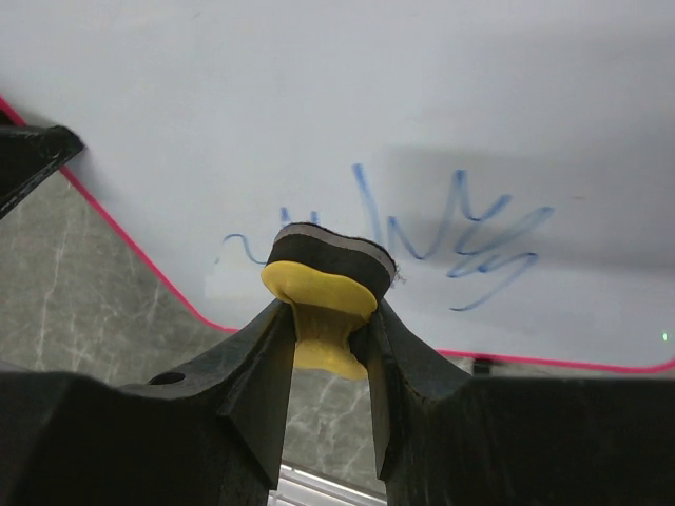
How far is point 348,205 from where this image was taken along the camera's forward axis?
0.209 m

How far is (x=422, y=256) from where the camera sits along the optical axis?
22.1 centimetres

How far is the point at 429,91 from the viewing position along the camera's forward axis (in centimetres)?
14.6

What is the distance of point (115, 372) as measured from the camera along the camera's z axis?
0.475 meters

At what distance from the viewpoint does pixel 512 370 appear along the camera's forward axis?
1.016ft

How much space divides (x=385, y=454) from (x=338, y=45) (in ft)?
0.424

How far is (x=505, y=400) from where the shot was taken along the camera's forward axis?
0.033m

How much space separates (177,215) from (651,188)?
0.244 metres

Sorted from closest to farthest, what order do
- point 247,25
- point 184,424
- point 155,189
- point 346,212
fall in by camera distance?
point 184,424 < point 247,25 < point 346,212 < point 155,189

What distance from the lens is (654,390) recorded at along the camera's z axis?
0.034m

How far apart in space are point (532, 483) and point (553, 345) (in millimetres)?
249

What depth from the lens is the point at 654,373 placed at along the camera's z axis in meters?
0.240

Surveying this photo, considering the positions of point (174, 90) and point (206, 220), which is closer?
point (174, 90)

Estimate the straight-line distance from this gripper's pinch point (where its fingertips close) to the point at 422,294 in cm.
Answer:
11.3

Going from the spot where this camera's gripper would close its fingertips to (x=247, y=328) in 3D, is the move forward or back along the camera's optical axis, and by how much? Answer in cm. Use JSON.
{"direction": "back", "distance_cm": 4.3}

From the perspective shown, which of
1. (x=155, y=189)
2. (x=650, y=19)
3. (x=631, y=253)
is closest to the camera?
(x=650, y=19)

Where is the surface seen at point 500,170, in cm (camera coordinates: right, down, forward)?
(6.0, -3.2, 16.2)

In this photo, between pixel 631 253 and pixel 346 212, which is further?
pixel 346 212

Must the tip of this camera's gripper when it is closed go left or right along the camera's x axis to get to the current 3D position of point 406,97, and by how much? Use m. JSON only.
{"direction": "right", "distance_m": 0.027}

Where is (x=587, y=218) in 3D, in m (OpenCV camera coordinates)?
(0.097, -0.013, 0.165)

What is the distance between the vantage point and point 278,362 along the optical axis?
0.361ft

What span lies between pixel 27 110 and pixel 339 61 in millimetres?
176

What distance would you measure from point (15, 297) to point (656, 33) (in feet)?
2.092

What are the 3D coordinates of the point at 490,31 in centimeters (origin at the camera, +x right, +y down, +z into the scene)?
(4.4, -6.6, 12.4)

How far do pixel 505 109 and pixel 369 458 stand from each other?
0.343m

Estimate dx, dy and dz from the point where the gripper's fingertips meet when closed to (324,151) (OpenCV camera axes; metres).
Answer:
(-0.004, -0.063, 0.036)

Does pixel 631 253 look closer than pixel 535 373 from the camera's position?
Yes
